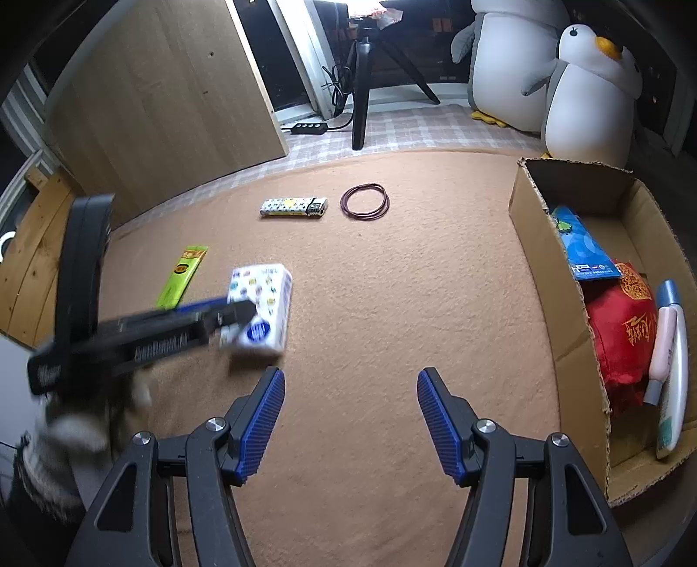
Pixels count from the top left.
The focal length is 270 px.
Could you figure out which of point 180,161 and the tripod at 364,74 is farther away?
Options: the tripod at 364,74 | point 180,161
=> point 180,161
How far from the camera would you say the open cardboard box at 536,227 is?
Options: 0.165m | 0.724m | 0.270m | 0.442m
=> 0.165m
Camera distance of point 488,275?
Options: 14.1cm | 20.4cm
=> 20.4cm
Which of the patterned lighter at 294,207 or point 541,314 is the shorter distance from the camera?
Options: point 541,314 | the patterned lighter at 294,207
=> point 541,314
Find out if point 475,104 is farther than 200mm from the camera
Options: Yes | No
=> Yes
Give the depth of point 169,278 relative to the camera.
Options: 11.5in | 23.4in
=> 11.5in
